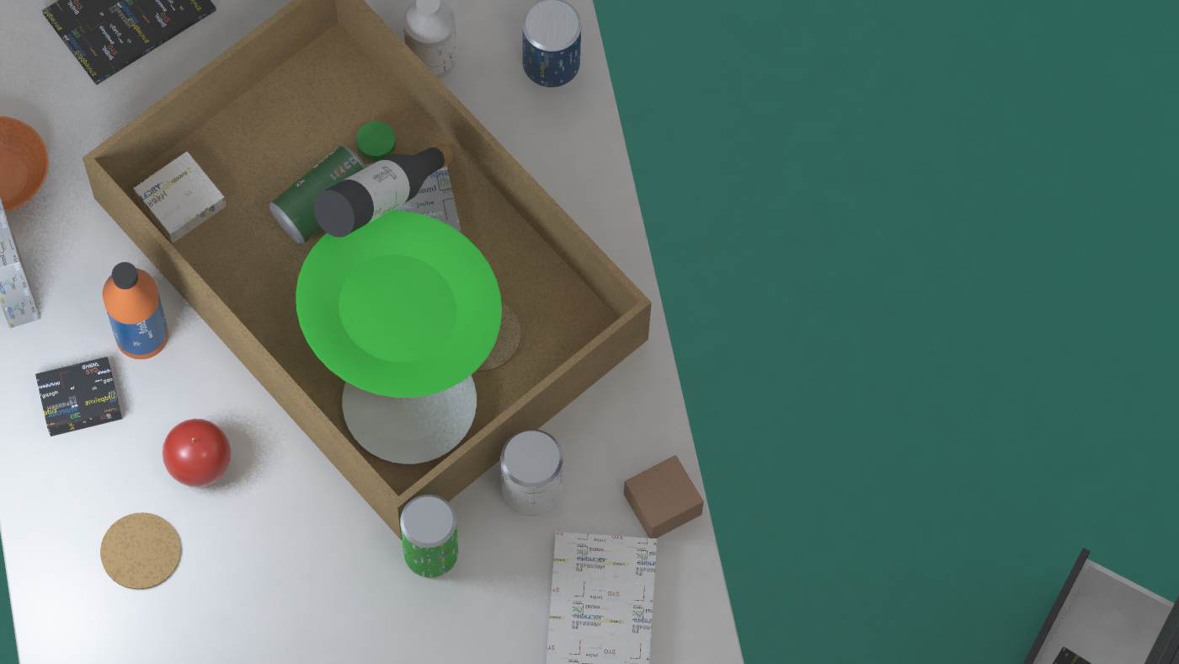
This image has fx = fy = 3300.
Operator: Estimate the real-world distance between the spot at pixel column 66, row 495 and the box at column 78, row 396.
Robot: About 12 cm apart.
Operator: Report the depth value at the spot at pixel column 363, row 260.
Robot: Approximately 402 cm.
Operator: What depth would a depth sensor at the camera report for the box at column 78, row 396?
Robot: That's 402 cm.
